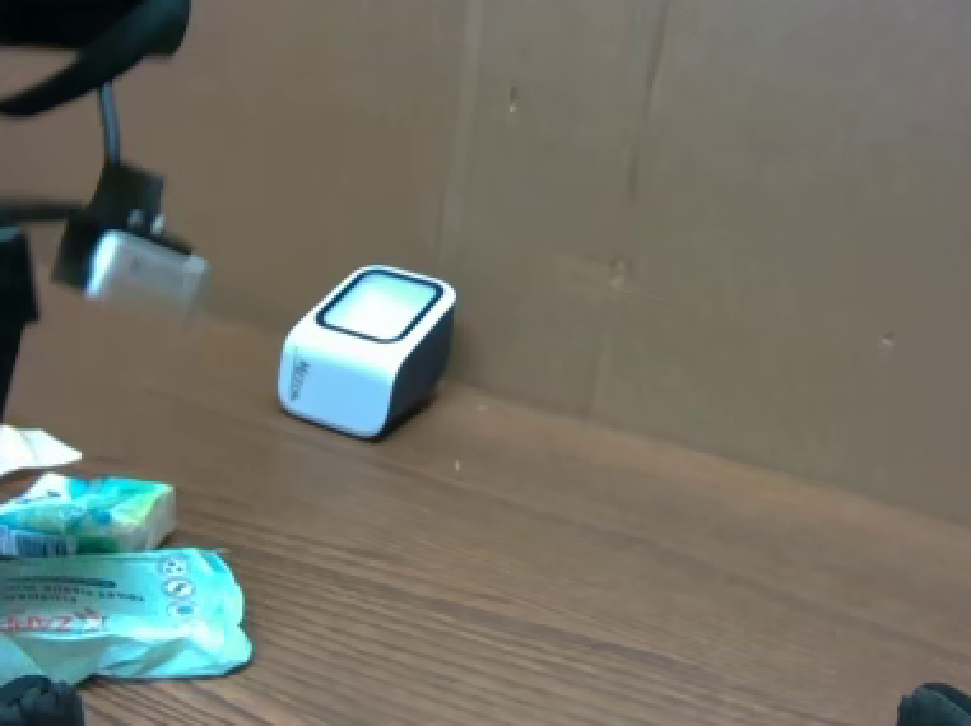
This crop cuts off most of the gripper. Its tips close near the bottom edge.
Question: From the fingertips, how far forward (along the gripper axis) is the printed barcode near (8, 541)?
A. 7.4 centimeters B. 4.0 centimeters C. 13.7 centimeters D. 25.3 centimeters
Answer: D.

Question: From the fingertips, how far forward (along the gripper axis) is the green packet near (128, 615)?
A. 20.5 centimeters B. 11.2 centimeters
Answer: A.

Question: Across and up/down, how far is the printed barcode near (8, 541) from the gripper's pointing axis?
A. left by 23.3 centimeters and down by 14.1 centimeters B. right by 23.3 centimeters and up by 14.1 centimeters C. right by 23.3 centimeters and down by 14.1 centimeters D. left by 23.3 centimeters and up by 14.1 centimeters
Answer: A.

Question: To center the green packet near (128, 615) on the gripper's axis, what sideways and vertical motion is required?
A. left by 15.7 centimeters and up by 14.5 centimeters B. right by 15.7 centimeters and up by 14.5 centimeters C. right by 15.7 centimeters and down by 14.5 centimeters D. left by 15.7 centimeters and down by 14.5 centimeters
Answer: D.

